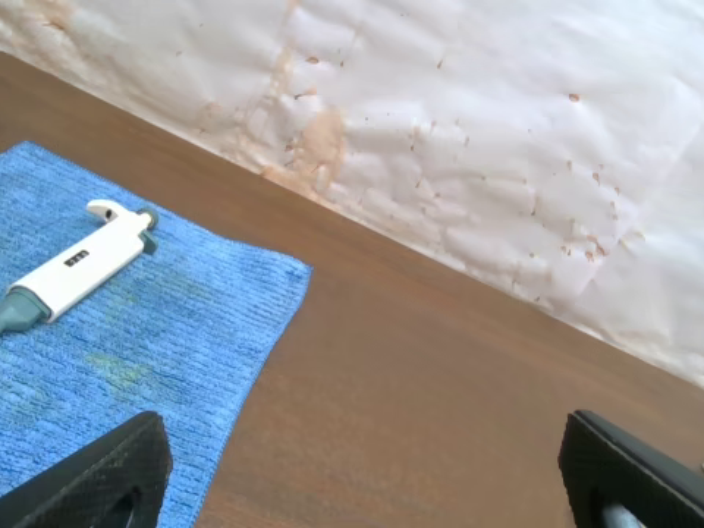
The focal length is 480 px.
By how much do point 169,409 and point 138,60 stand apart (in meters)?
0.479

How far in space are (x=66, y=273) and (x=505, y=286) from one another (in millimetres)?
507

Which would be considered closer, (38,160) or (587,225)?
(38,160)

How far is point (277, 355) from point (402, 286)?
0.679 feet

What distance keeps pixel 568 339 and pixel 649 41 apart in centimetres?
34.8

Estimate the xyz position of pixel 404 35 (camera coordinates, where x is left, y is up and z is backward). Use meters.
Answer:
(-0.059, 0.256, -0.532)

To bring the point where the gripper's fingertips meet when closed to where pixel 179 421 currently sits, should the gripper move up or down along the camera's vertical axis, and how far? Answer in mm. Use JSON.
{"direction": "down", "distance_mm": 56}

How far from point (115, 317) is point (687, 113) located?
0.604 metres

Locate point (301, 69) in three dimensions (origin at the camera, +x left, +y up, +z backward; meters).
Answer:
(0.059, 0.228, -0.558)

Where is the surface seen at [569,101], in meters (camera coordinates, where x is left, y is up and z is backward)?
(-0.246, 0.183, -0.534)

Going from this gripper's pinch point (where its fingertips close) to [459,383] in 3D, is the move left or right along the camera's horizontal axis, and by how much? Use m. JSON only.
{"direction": "right", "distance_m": 0.096}

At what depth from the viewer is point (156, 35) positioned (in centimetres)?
56.8

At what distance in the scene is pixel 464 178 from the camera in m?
0.583

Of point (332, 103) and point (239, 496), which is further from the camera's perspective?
point (332, 103)

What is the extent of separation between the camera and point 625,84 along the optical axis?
52.0 cm

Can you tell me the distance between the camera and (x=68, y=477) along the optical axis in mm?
72

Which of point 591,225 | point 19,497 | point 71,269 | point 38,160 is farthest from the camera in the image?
point 591,225

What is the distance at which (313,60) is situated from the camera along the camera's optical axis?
0.553 m

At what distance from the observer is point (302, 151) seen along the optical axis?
0.596 metres

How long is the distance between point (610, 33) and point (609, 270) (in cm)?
27.8

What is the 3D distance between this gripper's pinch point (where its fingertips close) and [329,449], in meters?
0.226

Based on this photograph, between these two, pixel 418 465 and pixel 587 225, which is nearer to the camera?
pixel 418 465

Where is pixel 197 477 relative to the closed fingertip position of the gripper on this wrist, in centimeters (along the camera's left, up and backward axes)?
(8.3, -7.8, -15.7)

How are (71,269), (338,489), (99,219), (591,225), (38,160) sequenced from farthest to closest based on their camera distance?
(591,225)
(38,160)
(99,219)
(71,269)
(338,489)

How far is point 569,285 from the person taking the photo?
2.024 feet

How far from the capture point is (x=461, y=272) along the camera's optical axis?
2.056ft

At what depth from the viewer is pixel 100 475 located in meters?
0.077
